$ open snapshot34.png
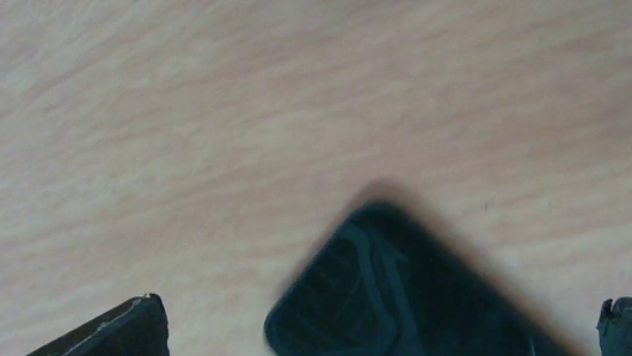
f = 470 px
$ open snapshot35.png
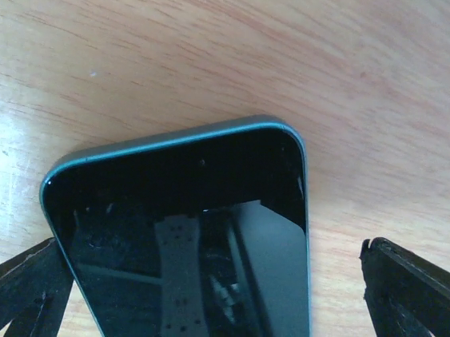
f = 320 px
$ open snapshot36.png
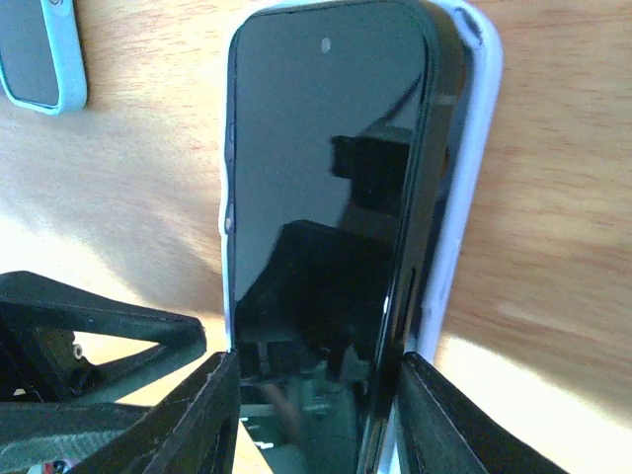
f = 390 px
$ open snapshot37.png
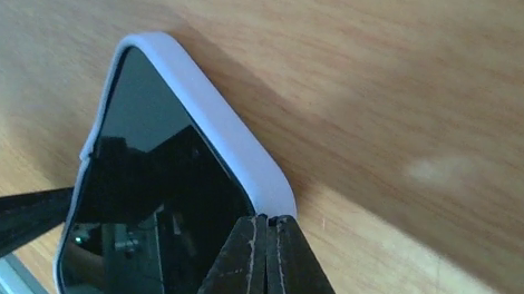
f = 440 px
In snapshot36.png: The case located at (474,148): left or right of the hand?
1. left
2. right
2

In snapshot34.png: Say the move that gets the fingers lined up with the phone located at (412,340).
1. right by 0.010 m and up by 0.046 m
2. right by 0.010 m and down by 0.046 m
2

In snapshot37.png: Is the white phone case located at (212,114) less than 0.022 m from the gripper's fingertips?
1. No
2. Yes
1

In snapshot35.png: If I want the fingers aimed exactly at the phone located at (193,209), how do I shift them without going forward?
Left by 0.007 m and up by 0.016 m.

